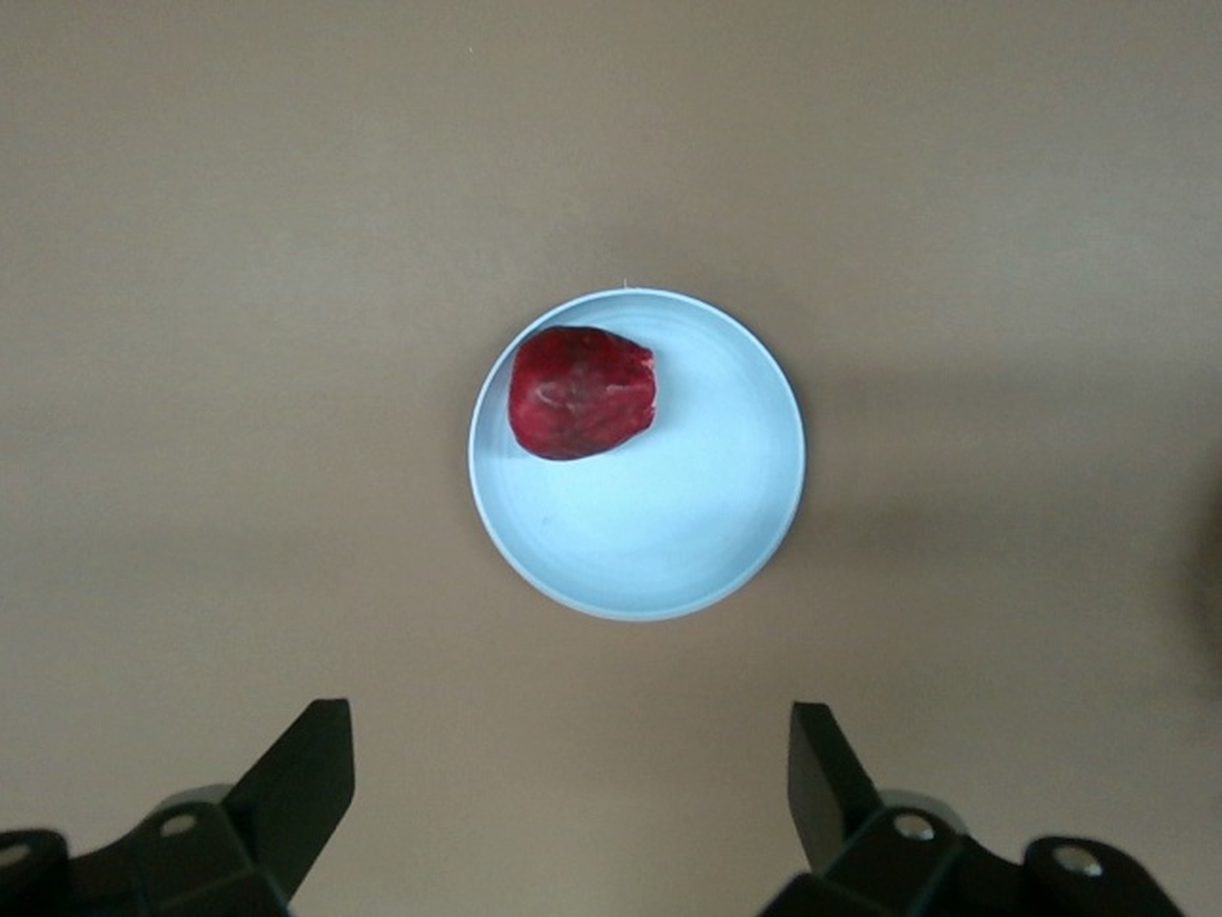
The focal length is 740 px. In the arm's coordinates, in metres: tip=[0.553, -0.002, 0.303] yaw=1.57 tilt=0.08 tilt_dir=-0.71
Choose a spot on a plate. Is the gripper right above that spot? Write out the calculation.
Plate: at (646, 530)
Going straight down, the gripper lands at: (626, 494)
Gap right in the picture ≈ 0.012 m
Gap up in the picture ≈ -0.022 m
Picture right, in the arm's axes = (cos(yaw), sin(yaw)) = (cos(1.57), sin(1.57)) = (0.001, 1.000)
Picture up, in the arm's axes = (-sin(yaw), cos(yaw)) = (-1.000, 0.001)
Move = gap right · picture right + gap up · picture up = 0.012 · (0.001, 1.000) + (-0.022) · (-1.000, 0.001) = (0.022, 0.012) m
Target = tip + move = (0.553, -0.002) + (0.022, 0.012) = (0.575, 0.010) m
Length of the move = √(0.022² + 0.012²) = 0.025 m
Lined up (within 0.02 m)? 0.025 ≥ 0.02, so no
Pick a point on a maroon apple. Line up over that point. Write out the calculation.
Maroon apple: at (583, 390)
Going straight down, the gripper lands at: (626, 494)
Gap right in the picture ≈ -0.016 m
Gap up in the picture ≈ 0.069 m
Picture right, in the arm's axes = (cos(yaw), sin(yaw)) = (cos(1.57), sin(1.57)) = (0.001, 1.000)
Picture up, in the arm's axes = (-sin(yaw), cos(yaw)) = (-1.000, 0.001)
Move = gap right · picture right + gap up · picture up = -0.016 · (0.001, 1.000) + 0.069 · (-1.000, 0.001) = (-0.069, -0.016) m
Target = tip + move = (0.553, -0.002) + (-0.069, -0.016) = (0.484, -0.018) m
Length of the move = √((-0.069)² + (-0.016)²) = 0.071 m
Lined up to begin with (within 0.02 m)? 0.071 ≥ 0.02, so no
